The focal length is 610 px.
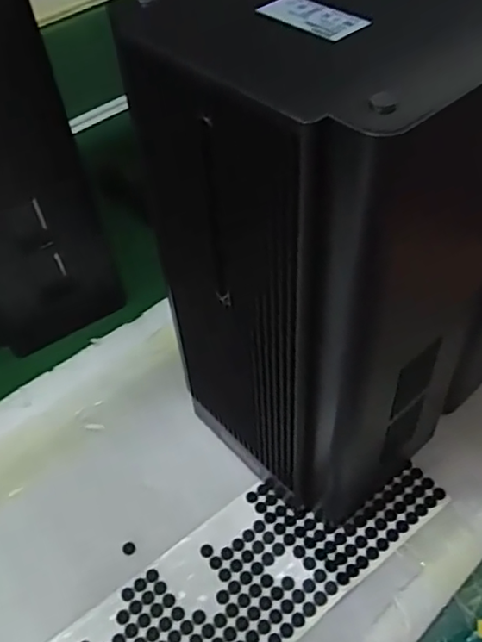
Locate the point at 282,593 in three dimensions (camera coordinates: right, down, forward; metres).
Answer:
(0.030, 0.201, 0.457)

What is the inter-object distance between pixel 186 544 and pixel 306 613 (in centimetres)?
10.3

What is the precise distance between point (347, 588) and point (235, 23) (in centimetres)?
38.3

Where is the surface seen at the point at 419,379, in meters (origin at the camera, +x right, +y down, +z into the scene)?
(0.120, 0.039, 0.416)

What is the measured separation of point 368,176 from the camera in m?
0.241

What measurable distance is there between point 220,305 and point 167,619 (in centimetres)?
23.8

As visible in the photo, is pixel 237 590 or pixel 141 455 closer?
pixel 237 590

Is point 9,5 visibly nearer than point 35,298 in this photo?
Yes

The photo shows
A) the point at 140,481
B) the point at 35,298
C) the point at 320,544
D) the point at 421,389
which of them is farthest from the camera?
the point at 35,298

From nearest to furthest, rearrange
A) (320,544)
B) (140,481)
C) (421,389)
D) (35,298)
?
(421,389) < (320,544) < (140,481) < (35,298)

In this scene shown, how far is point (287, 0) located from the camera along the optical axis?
30.7 centimetres

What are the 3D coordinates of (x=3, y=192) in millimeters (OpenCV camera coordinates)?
(-205, -111, 515)

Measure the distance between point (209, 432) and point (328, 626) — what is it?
183 mm

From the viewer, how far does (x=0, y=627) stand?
44.9cm

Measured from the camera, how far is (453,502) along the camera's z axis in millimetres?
495

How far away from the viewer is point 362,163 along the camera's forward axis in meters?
0.238

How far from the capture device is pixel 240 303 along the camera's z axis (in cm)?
36.5

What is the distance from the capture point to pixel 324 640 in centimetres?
43.7

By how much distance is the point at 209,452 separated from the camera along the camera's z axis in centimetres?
53.7

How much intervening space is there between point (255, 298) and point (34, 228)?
29.5 cm

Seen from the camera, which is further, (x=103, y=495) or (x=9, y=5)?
(x=103, y=495)

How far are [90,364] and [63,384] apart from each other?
32 millimetres

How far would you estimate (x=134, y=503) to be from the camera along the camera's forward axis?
513mm
